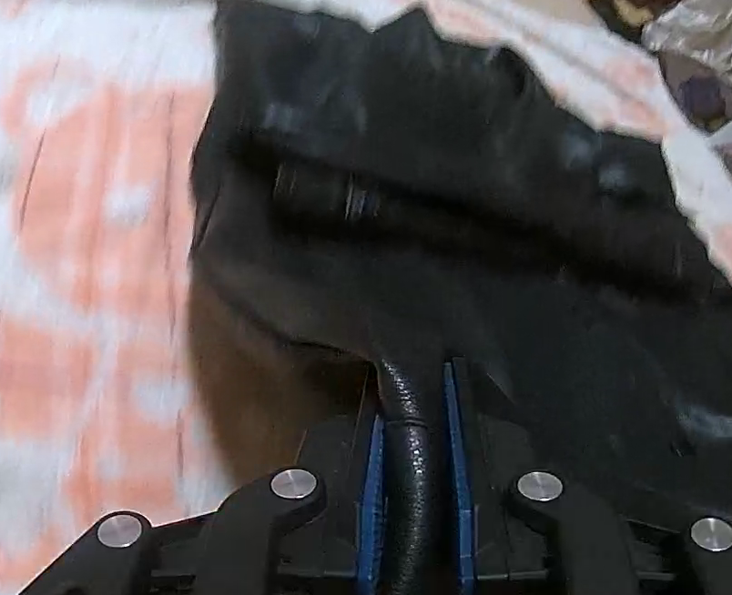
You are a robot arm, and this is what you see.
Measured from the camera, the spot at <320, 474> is 82 millimetres away.
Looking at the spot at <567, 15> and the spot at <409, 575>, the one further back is the spot at <567, 15>.
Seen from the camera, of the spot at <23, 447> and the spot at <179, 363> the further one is the spot at <179, 363>.
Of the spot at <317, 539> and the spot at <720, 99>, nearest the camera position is the spot at <317, 539>.
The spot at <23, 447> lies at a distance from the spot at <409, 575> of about 149 millimetres.
